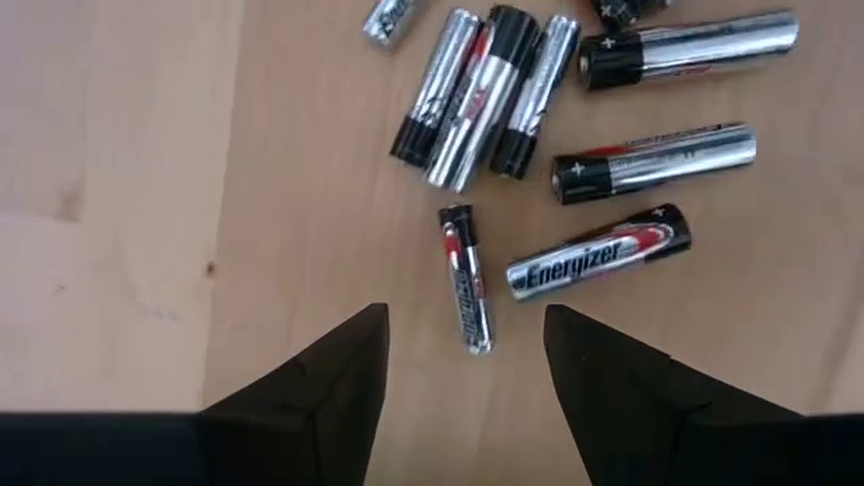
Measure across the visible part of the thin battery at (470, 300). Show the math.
True size ~ 4.5 cm
Edge pixels: (454, 205), (479, 354)
Size in pixels = sqrt((479 - 454)**2 + (354 - 205)**2) = 151 px
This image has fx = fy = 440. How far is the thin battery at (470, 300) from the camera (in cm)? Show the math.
Distance = focal length * true size / size in pixels = 440 * 4.5 / 151 = 13.1 cm
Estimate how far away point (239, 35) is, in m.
0.129
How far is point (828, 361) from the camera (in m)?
0.126
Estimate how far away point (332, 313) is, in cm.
13.9
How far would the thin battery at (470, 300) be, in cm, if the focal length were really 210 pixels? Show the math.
Distance = focal length * true size / size in pixels = 210 * 4.5 / 151 = 6.3 cm
